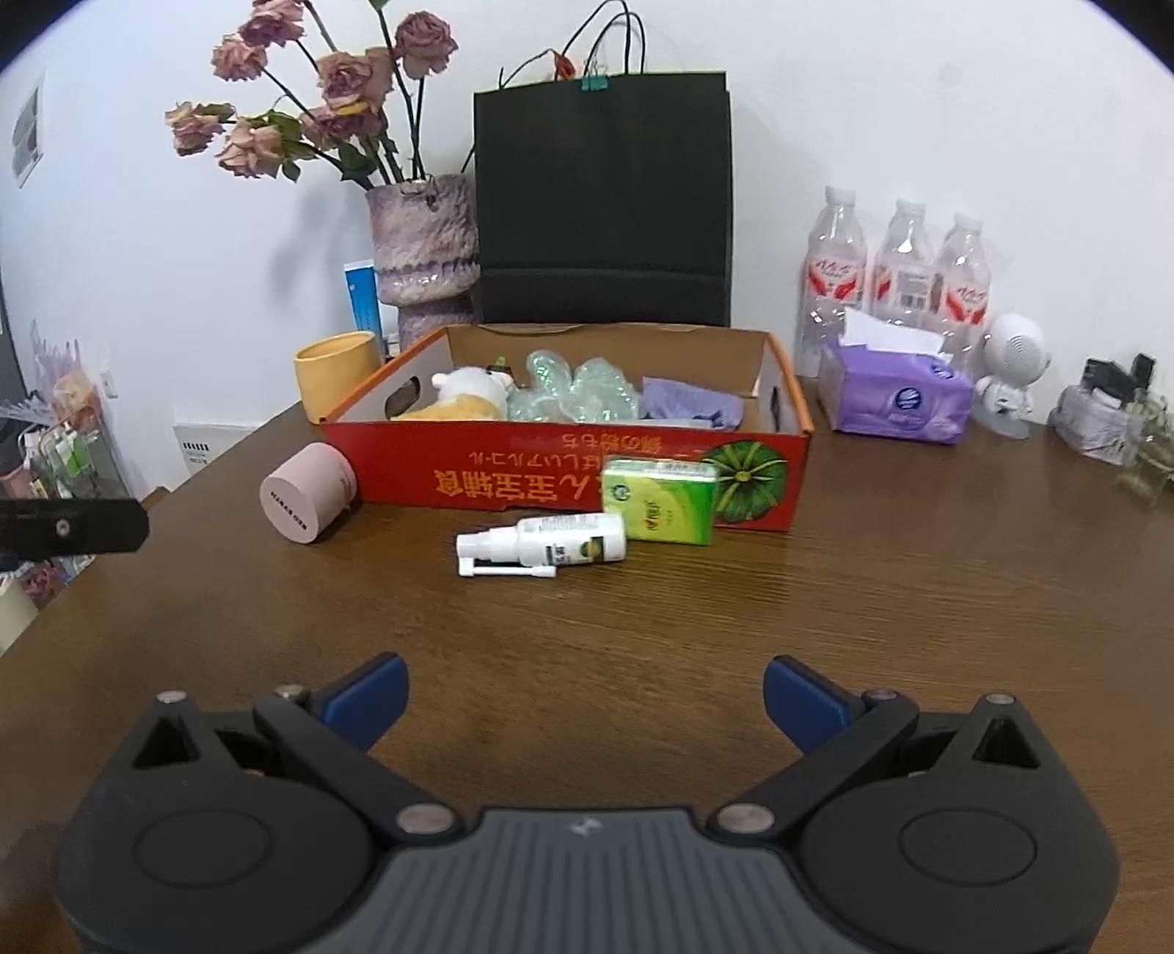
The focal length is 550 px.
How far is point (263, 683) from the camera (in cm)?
24.8
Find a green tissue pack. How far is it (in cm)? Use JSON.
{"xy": [666, 501], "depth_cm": 31.1}
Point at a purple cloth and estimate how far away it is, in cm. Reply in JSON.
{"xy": [666, 398], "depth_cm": 43.6}
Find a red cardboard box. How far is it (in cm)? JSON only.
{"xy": [478, 465], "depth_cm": 34.5}
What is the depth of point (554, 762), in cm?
21.5
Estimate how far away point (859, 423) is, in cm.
43.8
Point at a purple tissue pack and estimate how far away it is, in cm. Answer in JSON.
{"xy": [870, 392], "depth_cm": 41.9}
